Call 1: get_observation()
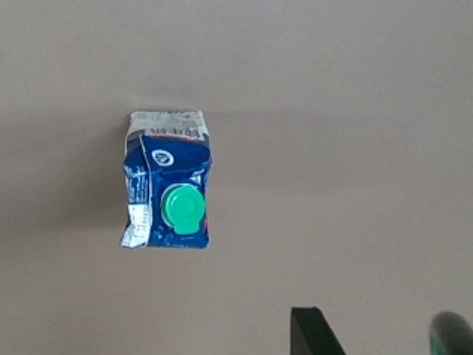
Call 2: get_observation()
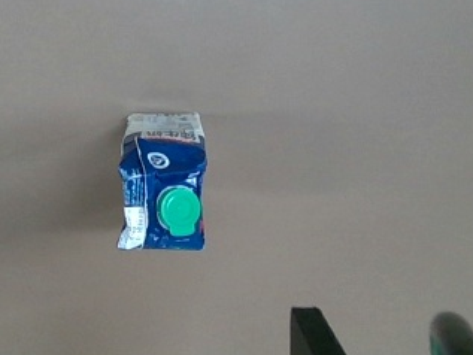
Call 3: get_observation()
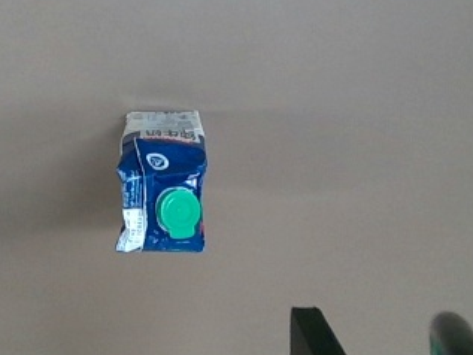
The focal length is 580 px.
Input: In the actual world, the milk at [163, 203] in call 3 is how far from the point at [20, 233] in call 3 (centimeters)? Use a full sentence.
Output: The estimated distance from the point at [20, 233] in call 3 to the milk at [163, 203] in call 3 is 27.3 centimetres.
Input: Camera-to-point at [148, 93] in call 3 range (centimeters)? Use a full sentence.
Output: The estimated depth of the point at [148, 93] in call 3 from the camera is 59.2 centimetres.
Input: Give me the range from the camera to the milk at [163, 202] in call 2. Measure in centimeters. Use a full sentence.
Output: From the lens, the milk at [163, 202] in call 2 is about 42.4 centimetres away.
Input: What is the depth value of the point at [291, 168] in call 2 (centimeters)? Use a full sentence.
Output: Seen from the camera, the point at [291, 168] in call 2 lies at a depth of 64.2 centimetres.
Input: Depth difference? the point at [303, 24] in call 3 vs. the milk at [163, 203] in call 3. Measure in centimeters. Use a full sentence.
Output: The range offset of the point at [303, 24] in call 3 beyond the milk at [163, 203] in call 3 is 17.6 centimetres.
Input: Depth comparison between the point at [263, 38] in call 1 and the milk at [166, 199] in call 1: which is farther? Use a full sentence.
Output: Measured from the camera, the farther of the point at [263, 38] in call 1 and the milk at [166, 199] in call 1 is the point at [263, 38] in call 1.
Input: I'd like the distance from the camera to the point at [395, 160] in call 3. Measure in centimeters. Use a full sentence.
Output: Relative to the camera, the point at [395, 160] in call 3 sits at a depth of 64.8 centimetres.
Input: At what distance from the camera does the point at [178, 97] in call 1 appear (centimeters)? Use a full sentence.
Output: The camera is separated from the point at [178, 97] in call 1 by 60.3 centimetres.
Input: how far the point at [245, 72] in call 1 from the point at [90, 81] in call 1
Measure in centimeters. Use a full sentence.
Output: In the real scene, the point at [245, 72] in call 1 and the point at [90, 81] in call 1 are separated by 16.3 centimetres, point to point.
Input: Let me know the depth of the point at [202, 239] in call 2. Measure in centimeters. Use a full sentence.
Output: Measured from the camera, the point at [202, 239] in call 2 is 44.6 centimetres away.
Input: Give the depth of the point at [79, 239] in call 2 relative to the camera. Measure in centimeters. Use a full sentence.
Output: The point at [79, 239] in call 2 appears at a camera distance of 63.3 centimetres.
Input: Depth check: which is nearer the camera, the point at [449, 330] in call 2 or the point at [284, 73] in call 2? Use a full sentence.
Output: Of the point at [449, 330] in call 2 and the point at [284, 73] in call 2, the camera is closer to the point at [449, 330] in call 2.
